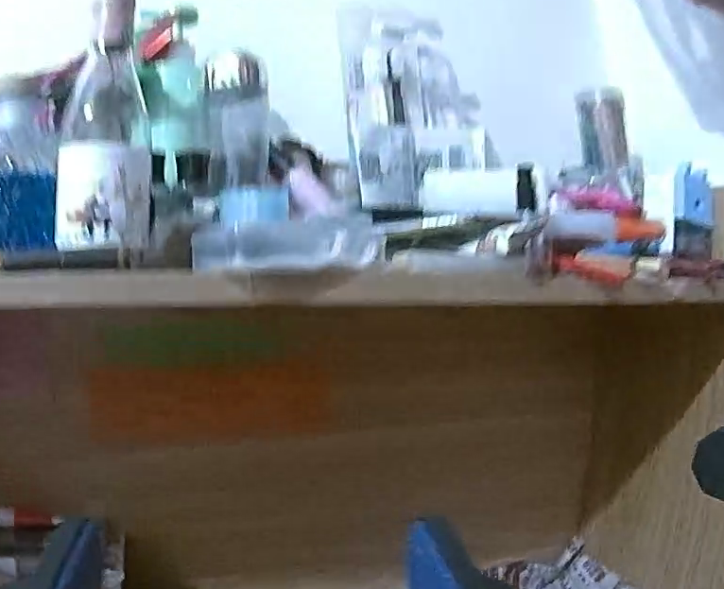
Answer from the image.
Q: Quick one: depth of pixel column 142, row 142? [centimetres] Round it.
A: It's 29 cm away.
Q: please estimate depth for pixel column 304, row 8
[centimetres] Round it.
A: Around 50 cm.
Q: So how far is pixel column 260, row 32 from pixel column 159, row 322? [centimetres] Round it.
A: About 28 cm, straight-line.
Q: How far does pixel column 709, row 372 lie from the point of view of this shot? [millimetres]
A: Maybe 450 mm.
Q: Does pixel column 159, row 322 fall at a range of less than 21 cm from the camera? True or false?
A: false
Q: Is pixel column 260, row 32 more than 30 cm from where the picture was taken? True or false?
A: true
